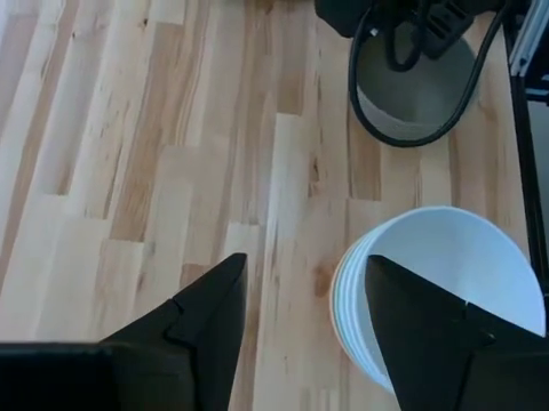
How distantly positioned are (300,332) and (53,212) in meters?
0.298

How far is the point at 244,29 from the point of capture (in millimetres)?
491

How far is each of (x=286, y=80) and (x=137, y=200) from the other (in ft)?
0.772

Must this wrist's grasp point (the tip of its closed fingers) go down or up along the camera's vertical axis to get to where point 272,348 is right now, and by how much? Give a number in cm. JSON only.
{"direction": "down", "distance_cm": 13.0}

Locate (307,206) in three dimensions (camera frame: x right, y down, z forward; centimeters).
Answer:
(3.8, 0.1, 43.0)

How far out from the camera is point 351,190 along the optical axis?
1.441 feet

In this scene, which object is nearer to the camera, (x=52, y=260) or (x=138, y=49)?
(x=52, y=260)

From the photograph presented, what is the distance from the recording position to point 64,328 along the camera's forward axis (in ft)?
1.226

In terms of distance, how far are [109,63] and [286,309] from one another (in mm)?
368

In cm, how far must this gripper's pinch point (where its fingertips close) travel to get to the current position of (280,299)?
30.0

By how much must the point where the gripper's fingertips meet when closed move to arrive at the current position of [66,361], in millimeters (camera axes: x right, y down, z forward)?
(-31, -5, -75)

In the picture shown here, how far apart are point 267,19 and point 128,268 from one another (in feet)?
1.192

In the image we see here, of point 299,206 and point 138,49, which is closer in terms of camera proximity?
point 299,206

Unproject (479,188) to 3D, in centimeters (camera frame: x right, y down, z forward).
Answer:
(25.4, -2.1, 45.3)

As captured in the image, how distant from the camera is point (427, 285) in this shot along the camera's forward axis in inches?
3.28

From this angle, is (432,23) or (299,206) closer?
(432,23)

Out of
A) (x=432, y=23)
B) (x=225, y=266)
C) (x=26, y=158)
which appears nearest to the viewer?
(x=225, y=266)

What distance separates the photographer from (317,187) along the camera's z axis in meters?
0.436

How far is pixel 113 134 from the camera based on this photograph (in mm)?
436

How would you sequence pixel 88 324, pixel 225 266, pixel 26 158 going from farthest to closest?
pixel 26 158 > pixel 88 324 > pixel 225 266

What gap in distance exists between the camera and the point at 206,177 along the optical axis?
0.430m

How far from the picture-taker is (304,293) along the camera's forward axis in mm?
402

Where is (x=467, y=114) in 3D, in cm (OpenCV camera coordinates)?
(25.4, -12.0, 48.3)

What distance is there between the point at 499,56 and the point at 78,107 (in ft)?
1.849

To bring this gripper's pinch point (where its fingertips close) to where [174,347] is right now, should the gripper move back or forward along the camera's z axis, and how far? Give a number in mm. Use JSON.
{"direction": "back", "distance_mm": 52}

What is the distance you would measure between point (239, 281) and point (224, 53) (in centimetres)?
44.7

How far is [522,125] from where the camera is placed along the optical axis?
48.6cm
